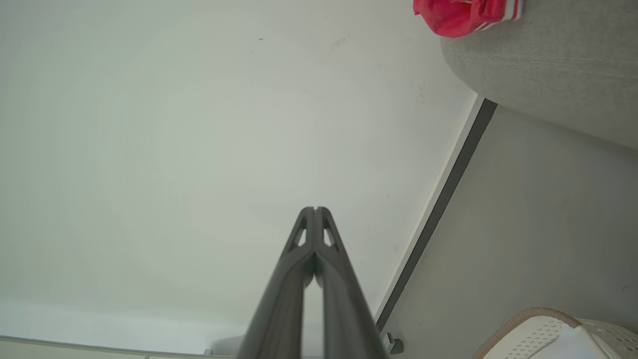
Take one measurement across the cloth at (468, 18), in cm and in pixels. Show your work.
Physical size ~ 8.8 cm
Opposite edges: (423, 18), (518, 18)
Apparent size = 518 - 423 = 95 px
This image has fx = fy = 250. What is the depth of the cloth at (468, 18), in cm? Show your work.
Depth = focal length * physical size / apparent size = 250 * 8.8 / 95 = 23.2 cm
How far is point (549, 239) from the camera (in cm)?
45.6
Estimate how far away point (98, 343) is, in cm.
100.2
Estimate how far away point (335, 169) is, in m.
0.674
